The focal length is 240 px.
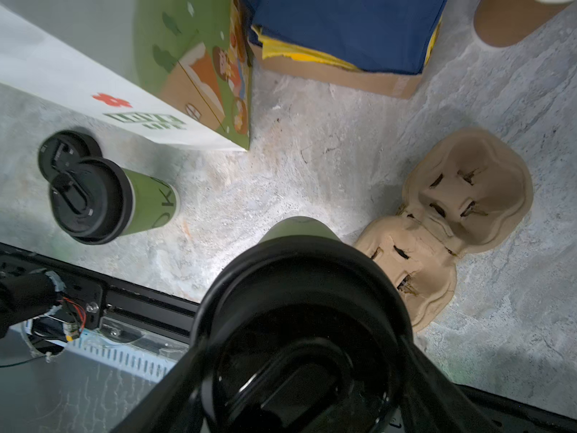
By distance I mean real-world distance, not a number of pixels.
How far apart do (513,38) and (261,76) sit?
11.83 inches

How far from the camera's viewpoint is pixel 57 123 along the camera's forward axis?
1.370 ft

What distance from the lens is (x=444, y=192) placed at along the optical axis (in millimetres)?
276

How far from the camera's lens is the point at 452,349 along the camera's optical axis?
0.30 meters

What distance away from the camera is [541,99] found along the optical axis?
10.78 inches

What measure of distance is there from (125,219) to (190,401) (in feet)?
0.83

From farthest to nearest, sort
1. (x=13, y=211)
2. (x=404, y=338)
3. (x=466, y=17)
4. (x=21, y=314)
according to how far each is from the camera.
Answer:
(x=13, y=211)
(x=21, y=314)
(x=466, y=17)
(x=404, y=338)

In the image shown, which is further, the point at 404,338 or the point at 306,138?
the point at 306,138

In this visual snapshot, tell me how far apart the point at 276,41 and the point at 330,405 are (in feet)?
1.04

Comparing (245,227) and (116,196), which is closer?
(116,196)

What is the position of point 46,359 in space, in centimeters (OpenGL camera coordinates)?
(-39.4, -21.8, -42.6)

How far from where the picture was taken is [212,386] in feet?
0.26

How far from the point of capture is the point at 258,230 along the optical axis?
35.1 cm

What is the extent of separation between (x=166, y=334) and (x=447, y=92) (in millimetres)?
505

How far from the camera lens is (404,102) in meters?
0.31

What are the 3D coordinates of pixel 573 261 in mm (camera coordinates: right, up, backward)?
(341, -51, -271)

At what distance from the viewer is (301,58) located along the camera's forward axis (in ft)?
0.89
